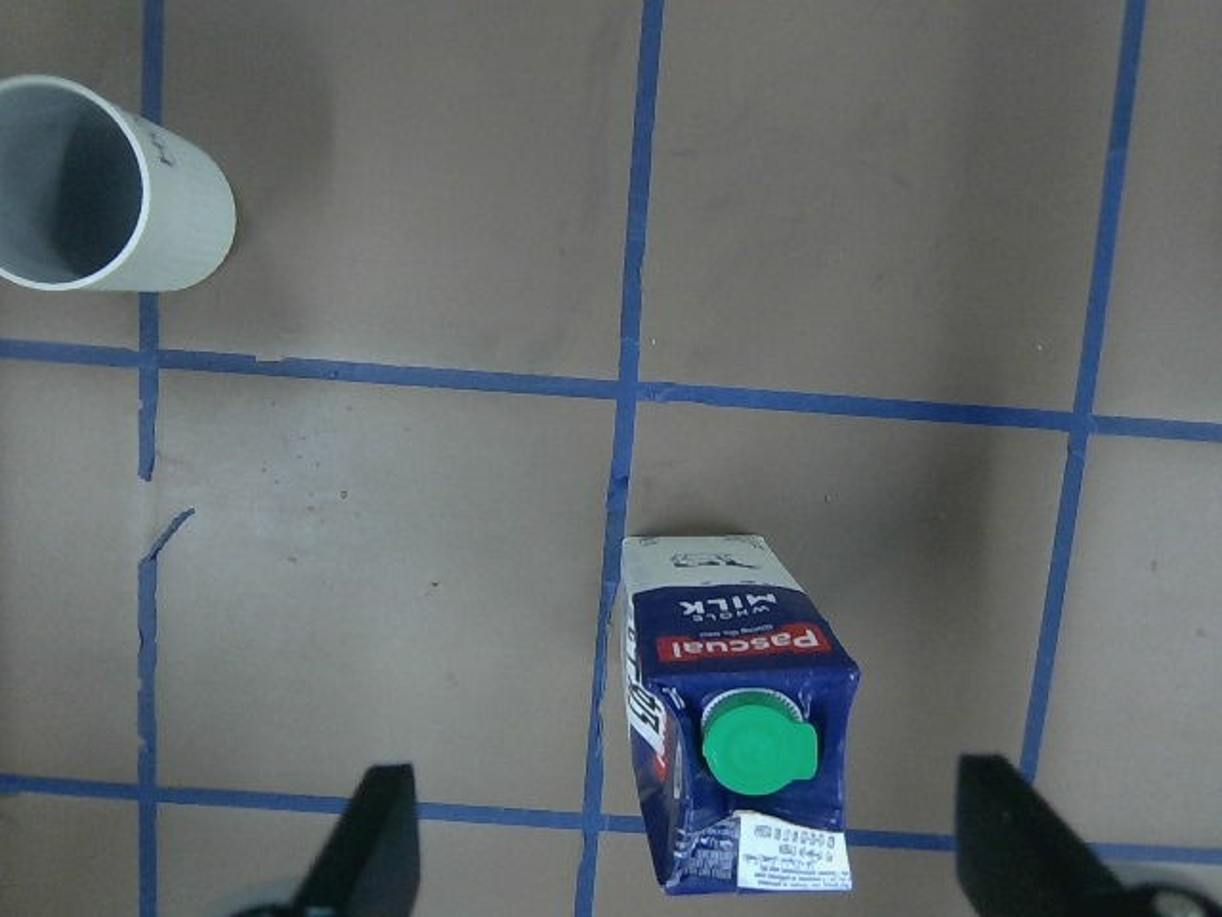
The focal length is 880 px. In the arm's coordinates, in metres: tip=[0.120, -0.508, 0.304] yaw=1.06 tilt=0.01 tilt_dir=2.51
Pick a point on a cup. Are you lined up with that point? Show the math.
Cup: at (111, 205)
Spot straight below the gripper: (639, 519)
Error right in the image ≈ -0.261 m
Error up in the image ≈ 0.165 m
Image right, in the arm's axes = (cos(yaw), sin(yaw)) = (cos(1.06), sin(1.06)) = (0.489, 0.872)
Image up, in the arm's axes = (-sin(yaw), cos(yaw)) = (-0.872, 0.489)
Move = error right · image right + error up · image up = -0.261 · (0.489, 0.872) + 0.165 · (-0.872, 0.489) = (-0.272, -0.147) m
Target = tip + move = (0.120, -0.508) + (-0.272, -0.147) = (-0.152, -0.655) m
Distance to move = √((-0.272)² + (-0.147)²) = 0.309 m
Lined up (within 0.02 m)? 0.309 ≥ 0.02, so no
